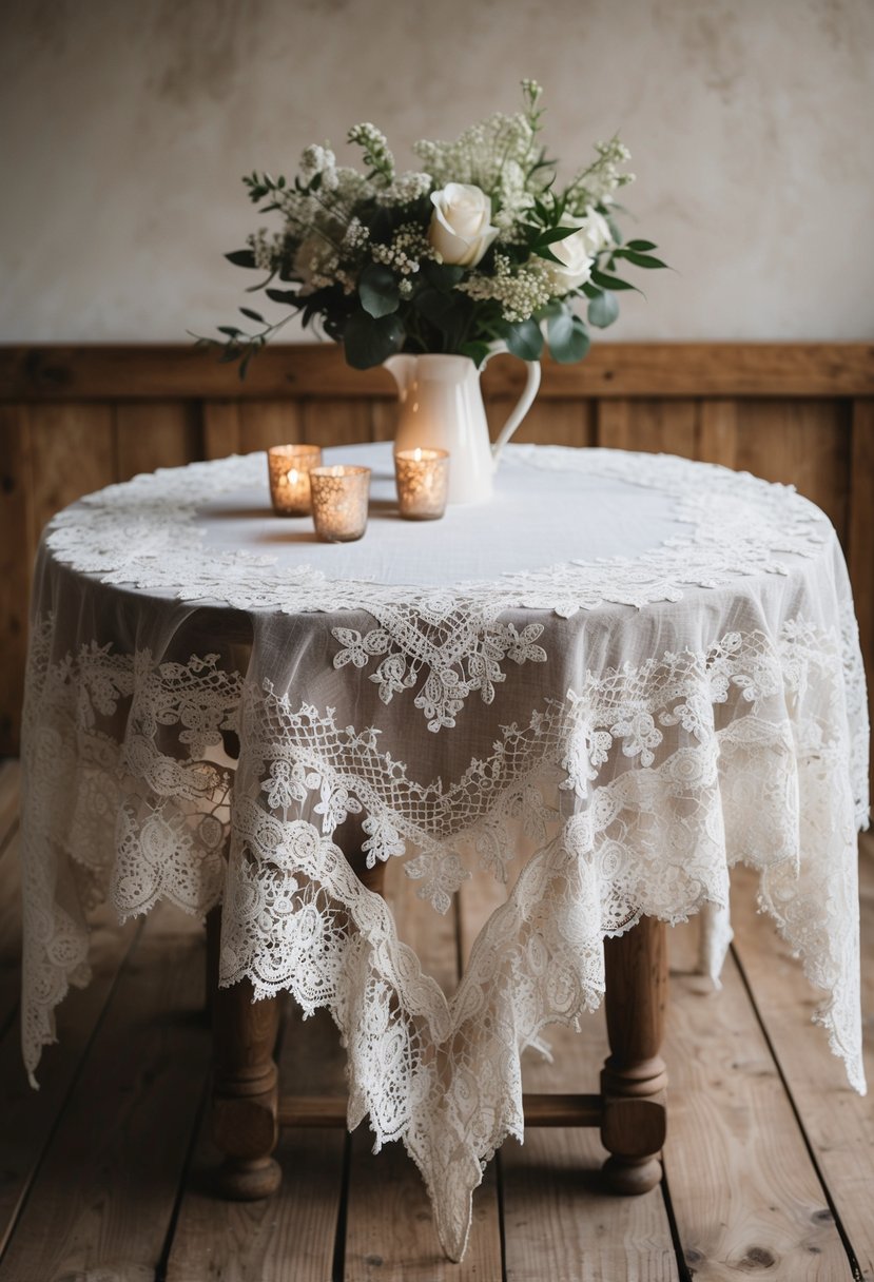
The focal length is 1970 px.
[request] Work out whether the surface at (518, 49) or the pitcher handle is the more distant one.
[reply] The surface at (518, 49).
[request] Find the distance between the turned wooden table leg at (635, 1057) and the white rose at (462, 224). [meters] Roughly is fine.
[reply] About 1.0 meters.
[request] Distance, the pitcher handle at (519, 408) to the white ceramic pitcher at (453, 419)? [meters] Roughly is fine.
[reply] About 0.1 meters.
[request] The surface at (85, 202) nearer to the lens than the turned wooden table leg at (635, 1057)? Return a boolean.
[reply] False
